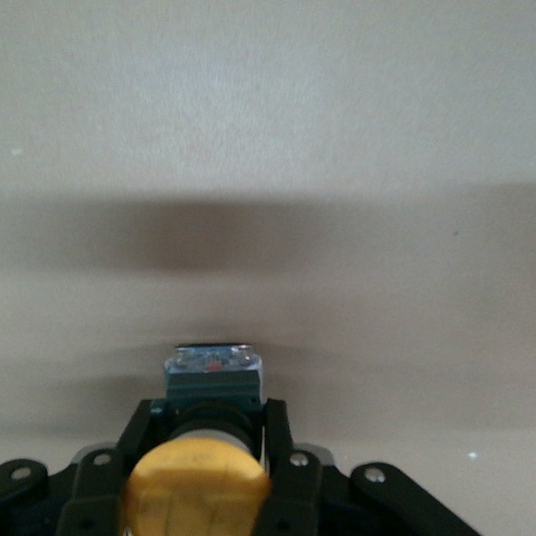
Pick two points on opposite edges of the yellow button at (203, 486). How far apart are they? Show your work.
True size ≈ 3.6 cm
Opposite edges: (125, 486), (269, 486)
Apparent size = 269 − 125 = 144 px
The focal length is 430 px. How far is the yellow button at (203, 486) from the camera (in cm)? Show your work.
Depth = focal length × true size ÷ apparent size = 430 × 3.6 ÷ 144 = 10.8 cm
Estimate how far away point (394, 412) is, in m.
0.194
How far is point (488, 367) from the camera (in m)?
0.192
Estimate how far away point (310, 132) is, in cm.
16.8
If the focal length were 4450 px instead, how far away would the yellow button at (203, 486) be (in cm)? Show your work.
Depth = focal length × true size ÷ apparent size = 4450 × 3.6 ÷ 144 = 111.2 cm
